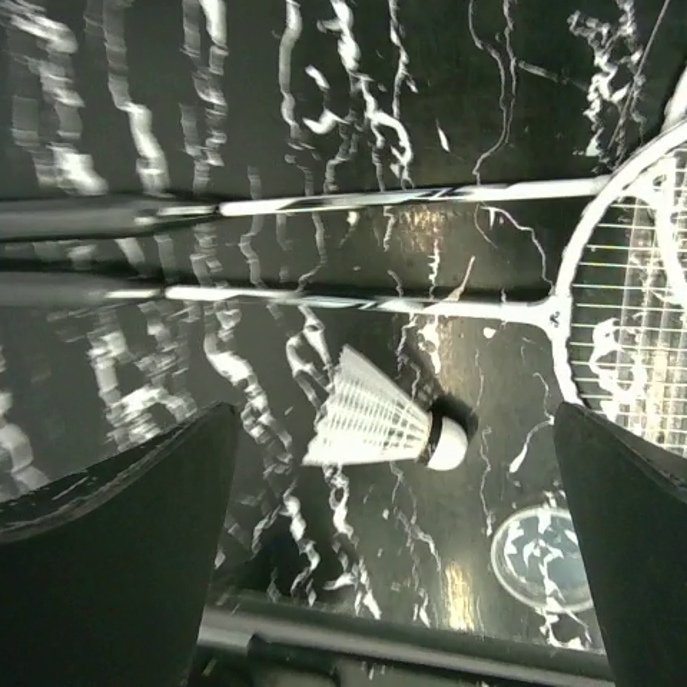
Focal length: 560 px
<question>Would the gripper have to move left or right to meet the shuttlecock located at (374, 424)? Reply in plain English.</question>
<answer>For the shuttlecock located at (374, 424), it's left.</answer>
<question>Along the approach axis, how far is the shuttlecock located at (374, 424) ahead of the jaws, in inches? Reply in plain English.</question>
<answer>Estimated 2.8 in.</answer>
